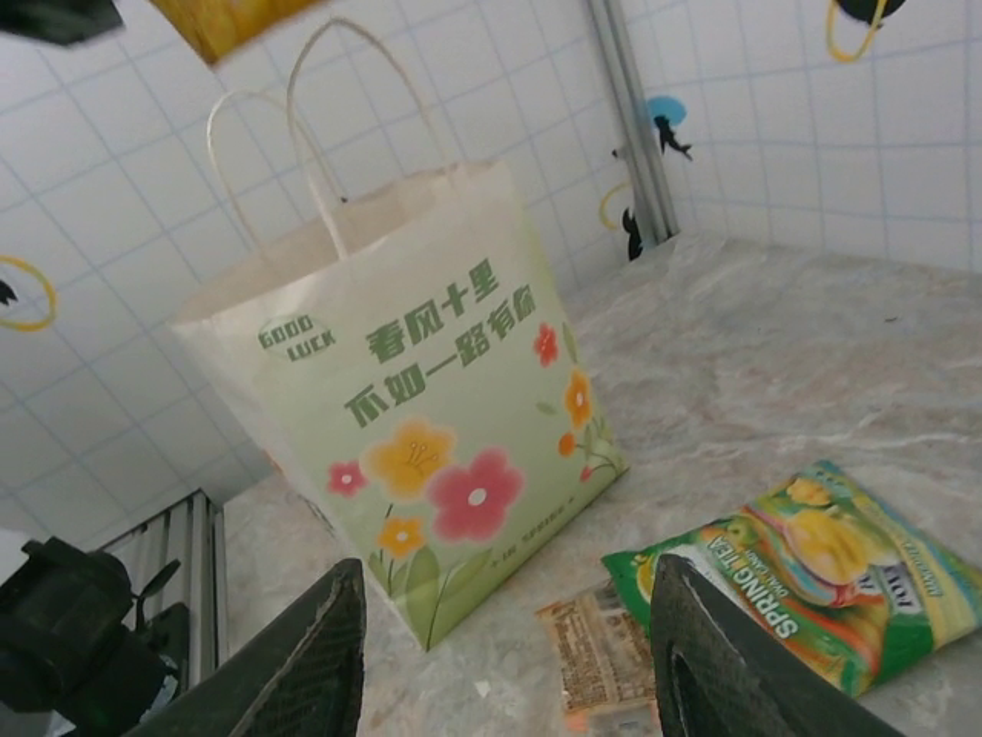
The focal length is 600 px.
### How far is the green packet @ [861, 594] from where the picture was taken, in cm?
approx. 29.6 cm

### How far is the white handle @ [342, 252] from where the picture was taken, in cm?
approx. 30.0 cm

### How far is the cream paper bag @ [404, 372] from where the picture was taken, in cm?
approx. 33.1 cm

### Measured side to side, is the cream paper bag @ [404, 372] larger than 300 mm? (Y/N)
N

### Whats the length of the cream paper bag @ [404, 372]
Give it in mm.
approx. 287 mm

